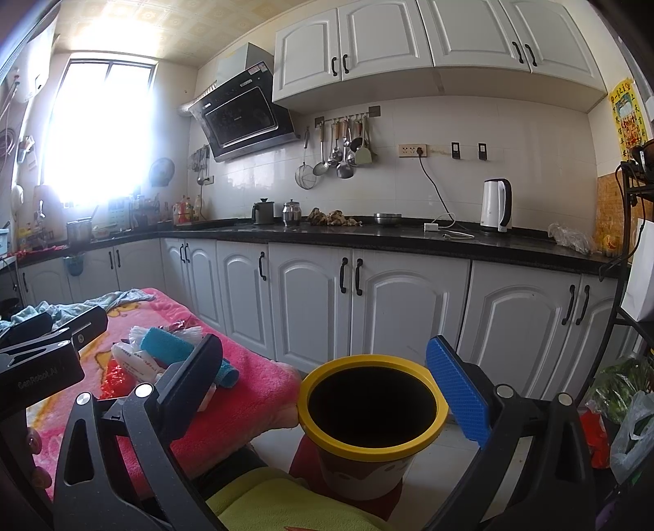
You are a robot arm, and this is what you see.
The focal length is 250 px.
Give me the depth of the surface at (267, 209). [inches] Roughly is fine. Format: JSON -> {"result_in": 63}
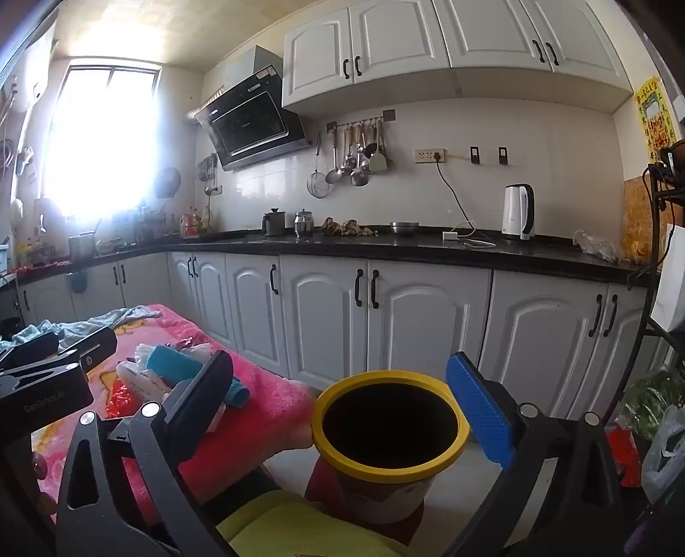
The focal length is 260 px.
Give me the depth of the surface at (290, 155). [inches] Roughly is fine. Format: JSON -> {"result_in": 62}
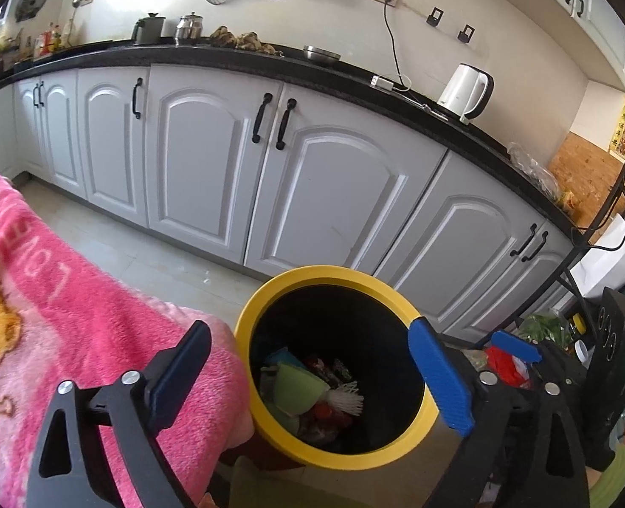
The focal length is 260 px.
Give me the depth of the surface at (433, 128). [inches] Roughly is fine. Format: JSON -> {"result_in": 18}
